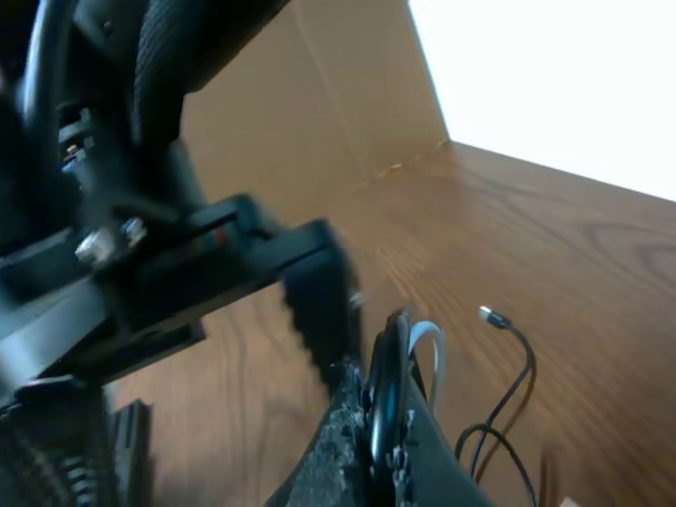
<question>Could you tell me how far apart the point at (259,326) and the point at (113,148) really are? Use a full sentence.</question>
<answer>The straight-line distance between the point at (259,326) and the point at (113,148) is 0.590 meters.</answer>
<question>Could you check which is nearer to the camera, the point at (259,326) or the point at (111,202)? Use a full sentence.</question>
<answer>In the comparison between the point at (259,326) and the point at (111,202), the closer to the camera is the point at (111,202).</answer>
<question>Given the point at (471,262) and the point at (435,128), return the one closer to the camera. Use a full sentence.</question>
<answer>Of the two, the point at (471,262) and the point at (435,128), the one nearest the camera is the point at (471,262).</answer>
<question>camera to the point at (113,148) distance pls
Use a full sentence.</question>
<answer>From the look of it, the point at (113,148) is 0.158 meters from the camera.</answer>
